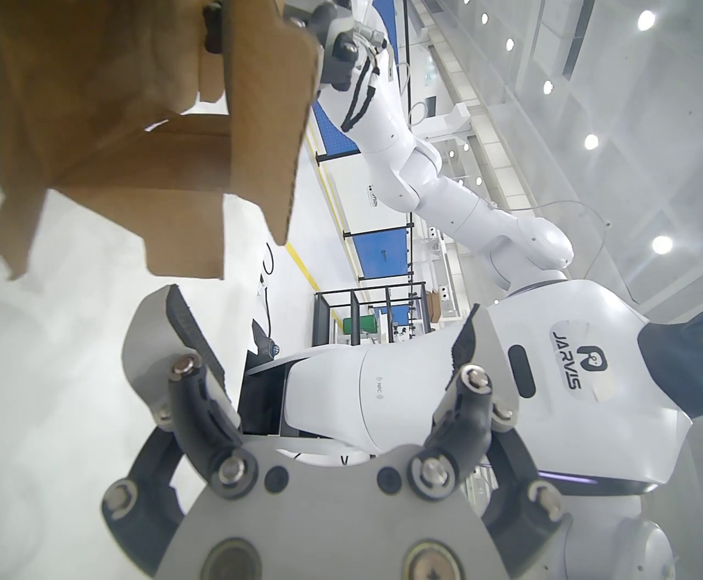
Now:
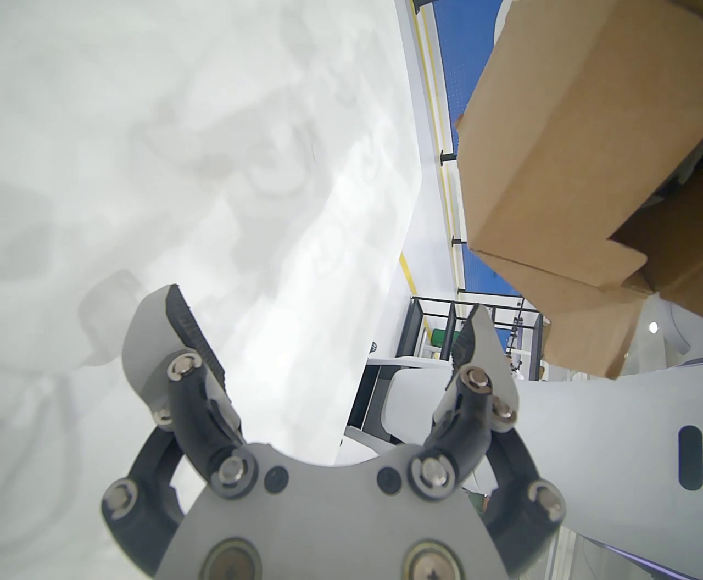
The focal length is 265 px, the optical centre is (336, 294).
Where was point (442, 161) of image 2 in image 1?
[319, 162]
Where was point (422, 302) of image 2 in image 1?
[326, 296]
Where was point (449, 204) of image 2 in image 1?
[333, 201]
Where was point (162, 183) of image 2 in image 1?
out of view
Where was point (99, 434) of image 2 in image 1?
out of view
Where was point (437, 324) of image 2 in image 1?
[345, 314]
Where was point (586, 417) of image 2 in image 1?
[441, 359]
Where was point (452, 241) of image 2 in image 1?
[343, 235]
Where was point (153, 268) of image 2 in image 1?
out of view
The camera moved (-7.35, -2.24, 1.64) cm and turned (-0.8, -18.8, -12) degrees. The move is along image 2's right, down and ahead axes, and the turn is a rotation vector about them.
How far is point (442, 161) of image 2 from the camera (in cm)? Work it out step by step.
In image 1: (319, 162)
Lens distortion: small
With the camera's turn undone = (319, 162) rotated by (0.8, 18.8, 12) degrees = (438, 159)
Disparity in x = 438 − 442 = -4 px, too small to triangulate
Estimated depth ≈ 295.2 cm
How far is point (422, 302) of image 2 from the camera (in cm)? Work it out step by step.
In image 1: (326, 296)
Lens distortion: small
With the camera's turn undone = (326, 296) rotated by (0.8, 18.8, 12) degrees = (415, 300)
Disparity in x = 415 − 422 = -7 px, too small to triangulate
Estimated depth ≈ 273.5 cm
